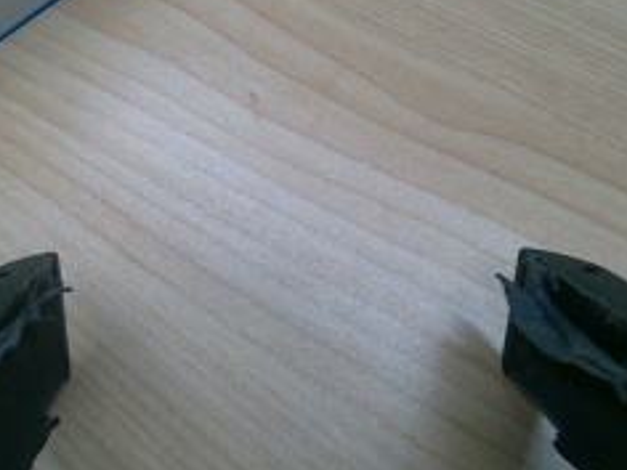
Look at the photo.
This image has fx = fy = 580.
The camera sees point column 30, row 333 at a depth of seven centimetres.
Of point column 447, row 248 and point column 158, row 386, the one sitting further away is point column 447, row 248.
The picture puts point column 545, row 264 at a depth of nine centimetres.
